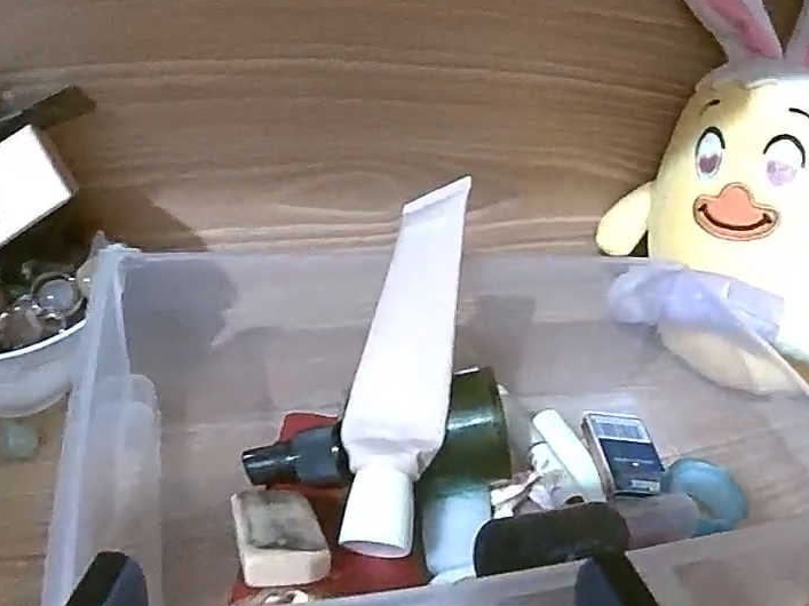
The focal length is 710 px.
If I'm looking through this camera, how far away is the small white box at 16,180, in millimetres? about 231 millimetres
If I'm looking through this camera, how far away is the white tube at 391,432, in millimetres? about 219 millimetres
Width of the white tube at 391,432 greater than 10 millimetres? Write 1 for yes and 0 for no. 1
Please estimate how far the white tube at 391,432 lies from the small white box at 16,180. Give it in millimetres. about 165 millimetres
